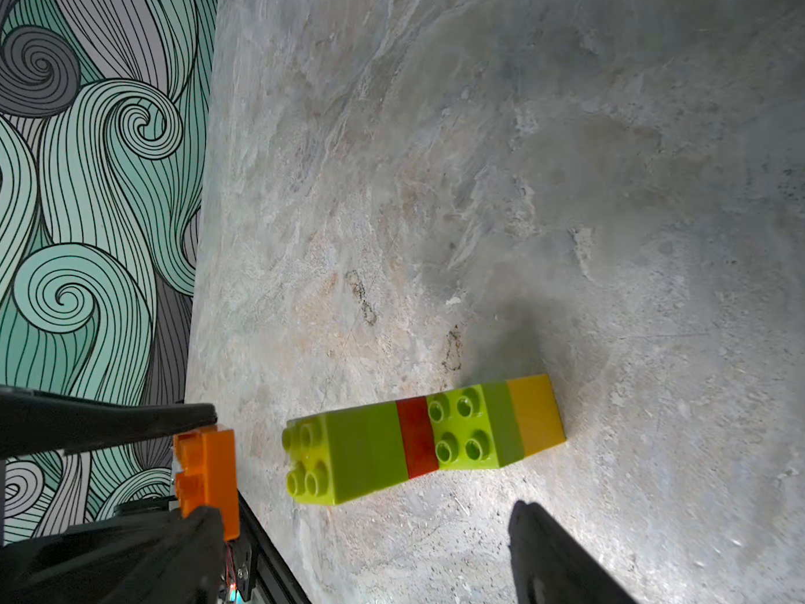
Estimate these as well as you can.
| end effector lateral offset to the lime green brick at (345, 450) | 6 millimetres left |
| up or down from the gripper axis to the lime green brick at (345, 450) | down |
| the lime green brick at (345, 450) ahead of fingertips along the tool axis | 49 millimetres |
